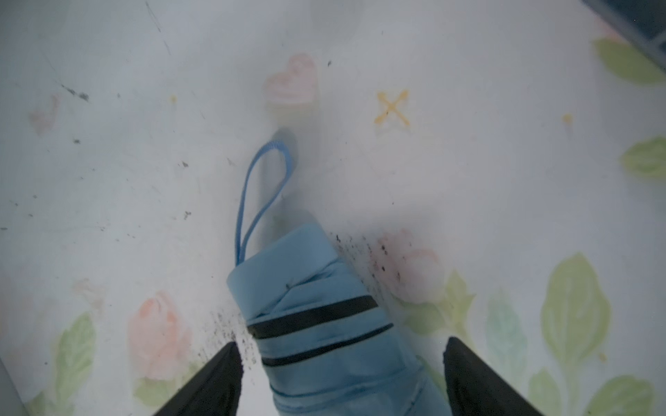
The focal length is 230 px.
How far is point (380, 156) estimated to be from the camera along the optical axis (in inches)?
5.52

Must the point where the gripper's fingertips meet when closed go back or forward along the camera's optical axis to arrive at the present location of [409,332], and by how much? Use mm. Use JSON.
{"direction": "forward", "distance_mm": 34}

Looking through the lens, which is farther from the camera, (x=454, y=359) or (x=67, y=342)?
(x=67, y=342)

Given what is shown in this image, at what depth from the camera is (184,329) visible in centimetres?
14.6

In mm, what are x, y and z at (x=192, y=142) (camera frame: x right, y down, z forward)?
(-97, -46, 158)

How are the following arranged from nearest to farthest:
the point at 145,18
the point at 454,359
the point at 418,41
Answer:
the point at 454,359 < the point at 418,41 < the point at 145,18

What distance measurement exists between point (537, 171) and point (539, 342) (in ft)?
0.28

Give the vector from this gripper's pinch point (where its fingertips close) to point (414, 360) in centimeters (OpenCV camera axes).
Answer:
(3.5, 1.1, 1.1)

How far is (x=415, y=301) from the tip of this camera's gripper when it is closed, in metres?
0.06

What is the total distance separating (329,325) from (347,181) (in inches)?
2.98

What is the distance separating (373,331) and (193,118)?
168 millimetres

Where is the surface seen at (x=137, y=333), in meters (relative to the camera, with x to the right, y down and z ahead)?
(-0.128, 0.071, 0.151)

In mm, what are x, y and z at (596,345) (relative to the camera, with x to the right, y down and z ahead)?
(131, 61, 117)

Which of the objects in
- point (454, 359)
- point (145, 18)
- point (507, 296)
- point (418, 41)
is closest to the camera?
point (454, 359)

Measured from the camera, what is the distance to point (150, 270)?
0.502 ft

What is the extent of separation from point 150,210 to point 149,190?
1.3 centimetres

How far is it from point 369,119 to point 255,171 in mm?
78

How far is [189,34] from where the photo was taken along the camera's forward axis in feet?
0.55

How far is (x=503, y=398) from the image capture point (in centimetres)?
6.4

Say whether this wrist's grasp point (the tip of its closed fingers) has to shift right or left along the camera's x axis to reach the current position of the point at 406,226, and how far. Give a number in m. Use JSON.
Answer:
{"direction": "right", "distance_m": 0.040}

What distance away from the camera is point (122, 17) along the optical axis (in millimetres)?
176

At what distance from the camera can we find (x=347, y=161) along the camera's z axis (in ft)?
0.47

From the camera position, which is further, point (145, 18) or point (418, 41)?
point (145, 18)

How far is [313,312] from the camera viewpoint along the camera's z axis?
102 millimetres

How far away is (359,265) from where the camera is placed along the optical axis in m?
0.14

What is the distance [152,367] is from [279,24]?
0.22m

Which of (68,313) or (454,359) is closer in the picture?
(454,359)
